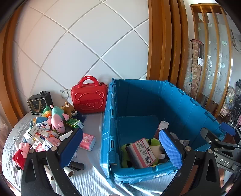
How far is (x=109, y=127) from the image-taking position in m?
0.206

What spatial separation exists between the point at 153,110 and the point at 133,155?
496 millimetres

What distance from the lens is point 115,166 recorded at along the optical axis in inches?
5.14

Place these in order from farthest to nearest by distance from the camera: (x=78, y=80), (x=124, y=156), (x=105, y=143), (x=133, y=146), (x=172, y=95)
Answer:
(x=78, y=80), (x=172, y=95), (x=124, y=156), (x=133, y=146), (x=105, y=143)

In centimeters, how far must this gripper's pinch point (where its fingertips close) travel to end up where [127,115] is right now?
60.2

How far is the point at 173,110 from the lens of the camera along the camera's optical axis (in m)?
0.498

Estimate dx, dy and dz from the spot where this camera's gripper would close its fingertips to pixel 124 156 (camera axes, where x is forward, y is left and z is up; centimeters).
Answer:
(22.7, -2.1, -20.6)

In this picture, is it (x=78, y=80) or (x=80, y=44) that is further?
(x=78, y=80)

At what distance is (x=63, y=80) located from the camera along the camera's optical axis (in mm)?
721

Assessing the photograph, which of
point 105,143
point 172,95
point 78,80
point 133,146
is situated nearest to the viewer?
point 105,143

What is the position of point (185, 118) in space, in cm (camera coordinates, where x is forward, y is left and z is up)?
(39.1, -33.7, -8.8)

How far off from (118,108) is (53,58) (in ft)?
2.418

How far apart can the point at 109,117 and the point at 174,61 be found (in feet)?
2.880

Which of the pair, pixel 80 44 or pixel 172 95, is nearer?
pixel 172 95

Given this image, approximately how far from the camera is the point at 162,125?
1.533 feet

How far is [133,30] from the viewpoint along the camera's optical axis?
0.657 meters

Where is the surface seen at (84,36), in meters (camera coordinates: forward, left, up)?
(0.594, 0.297, 0.552)

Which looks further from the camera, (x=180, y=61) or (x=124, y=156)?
(x=180, y=61)

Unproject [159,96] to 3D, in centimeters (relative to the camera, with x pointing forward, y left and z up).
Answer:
(66.9, -30.5, 4.1)

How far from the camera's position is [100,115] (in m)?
0.733

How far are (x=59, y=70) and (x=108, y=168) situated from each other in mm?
854

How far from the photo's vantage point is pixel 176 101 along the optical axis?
1.551 ft

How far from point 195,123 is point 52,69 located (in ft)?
3.597

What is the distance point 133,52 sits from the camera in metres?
0.765

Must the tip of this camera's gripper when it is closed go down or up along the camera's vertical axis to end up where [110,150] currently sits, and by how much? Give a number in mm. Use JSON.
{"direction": "down", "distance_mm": 52}

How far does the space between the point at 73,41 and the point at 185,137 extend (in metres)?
1.031

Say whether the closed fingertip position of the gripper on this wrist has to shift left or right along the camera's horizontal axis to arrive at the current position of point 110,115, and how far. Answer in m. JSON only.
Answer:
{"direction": "left", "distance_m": 0.027}
